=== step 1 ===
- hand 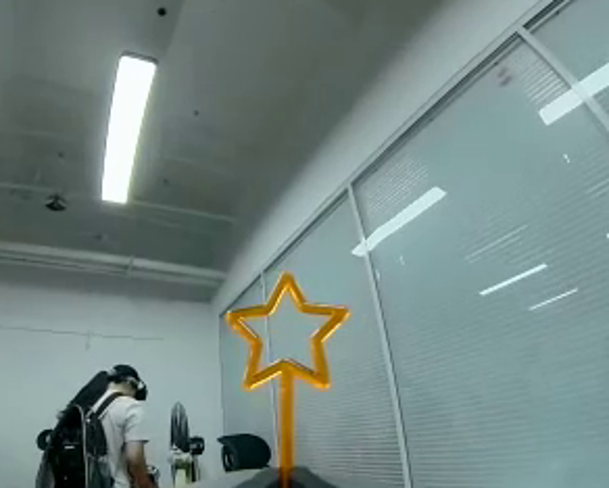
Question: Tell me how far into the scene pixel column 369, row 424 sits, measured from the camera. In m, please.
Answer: 1.29

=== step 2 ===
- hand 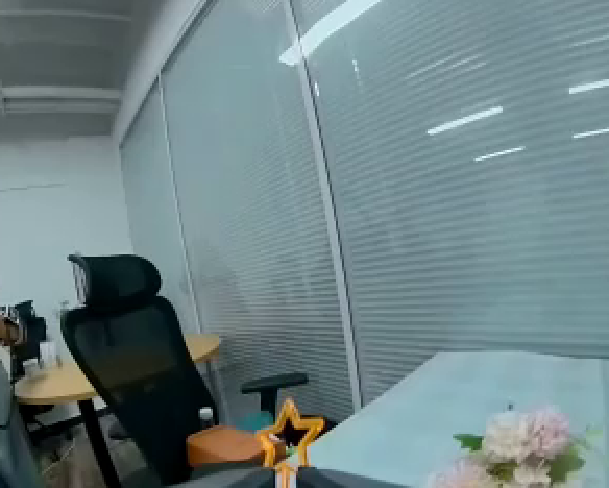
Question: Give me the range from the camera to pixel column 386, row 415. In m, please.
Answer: 0.45

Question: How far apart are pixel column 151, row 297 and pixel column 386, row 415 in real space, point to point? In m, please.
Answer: 0.84

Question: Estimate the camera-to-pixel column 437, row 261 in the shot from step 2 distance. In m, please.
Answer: 0.76

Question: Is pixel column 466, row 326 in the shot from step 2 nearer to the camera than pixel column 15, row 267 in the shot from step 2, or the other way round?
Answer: pixel column 466, row 326 in the shot from step 2

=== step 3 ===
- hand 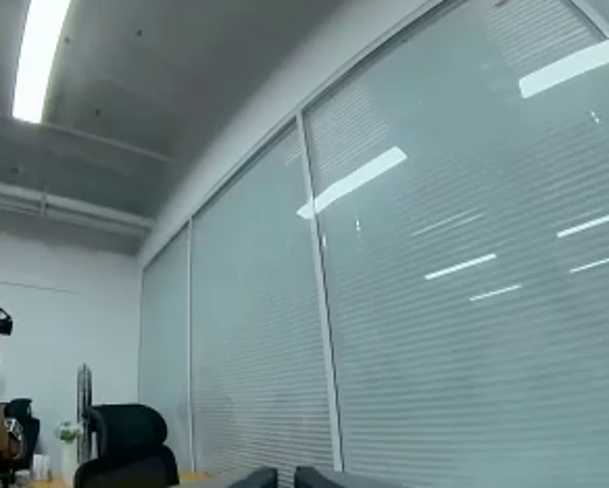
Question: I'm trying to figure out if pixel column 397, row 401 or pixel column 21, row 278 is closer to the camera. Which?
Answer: pixel column 397, row 401

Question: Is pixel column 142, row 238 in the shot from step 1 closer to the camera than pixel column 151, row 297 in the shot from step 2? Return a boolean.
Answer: False

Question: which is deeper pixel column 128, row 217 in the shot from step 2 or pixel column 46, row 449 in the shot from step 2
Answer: pixel column 128, row 217 in the shot from step 2

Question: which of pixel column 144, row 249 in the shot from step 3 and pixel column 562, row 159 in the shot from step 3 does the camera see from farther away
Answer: pixel column 144, row 249 in the shot from step 3

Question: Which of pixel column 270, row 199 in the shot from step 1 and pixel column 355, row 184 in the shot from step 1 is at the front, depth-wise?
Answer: pixel column 355, row 184 in the shot from step 1

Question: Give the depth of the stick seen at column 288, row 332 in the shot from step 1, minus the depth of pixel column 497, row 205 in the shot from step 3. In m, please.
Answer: 1.29

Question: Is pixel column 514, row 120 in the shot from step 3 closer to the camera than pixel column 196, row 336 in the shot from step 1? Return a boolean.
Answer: True

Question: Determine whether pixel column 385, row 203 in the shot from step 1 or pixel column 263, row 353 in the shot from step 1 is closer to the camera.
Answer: pixel column 385, row 203 in the shot from step 1

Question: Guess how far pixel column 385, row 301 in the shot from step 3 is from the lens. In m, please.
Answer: 0.94

